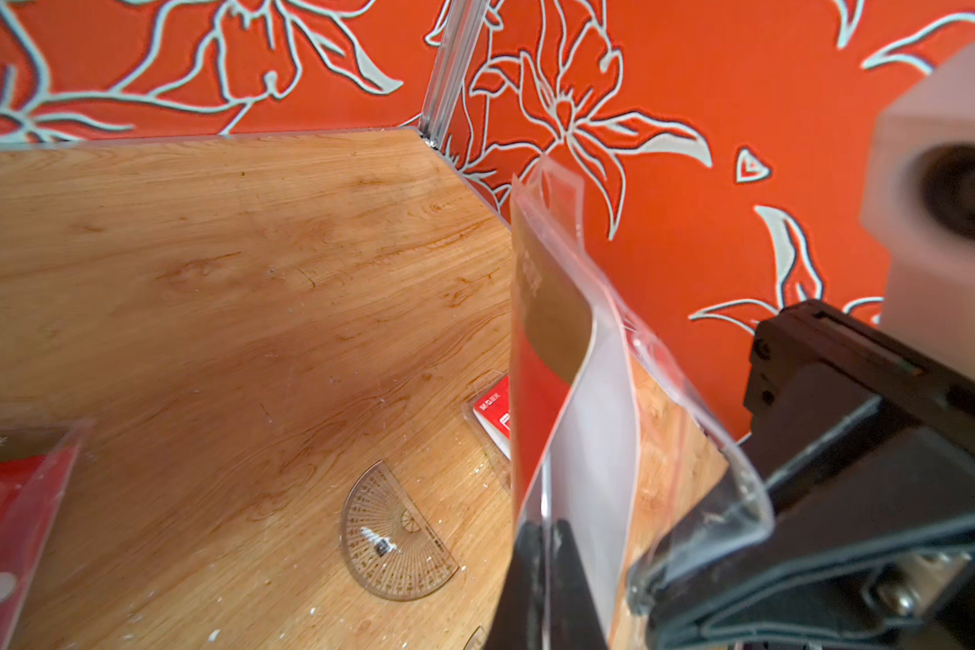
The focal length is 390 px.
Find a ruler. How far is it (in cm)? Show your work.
Position in the image: (399, 560)
Opposite edges: (349, 493), (424, 595)
Size in the image = sqrt((424 - 349)^2 + (595 - 493)^2) = 127 px
True size ≈ 8.7 cm
Depth = focal length * true size / size in the image = 390 * 8.7 / 127 = 26.7 cm
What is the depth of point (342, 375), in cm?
33.3
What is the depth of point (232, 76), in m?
0.41
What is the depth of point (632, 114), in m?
0.51
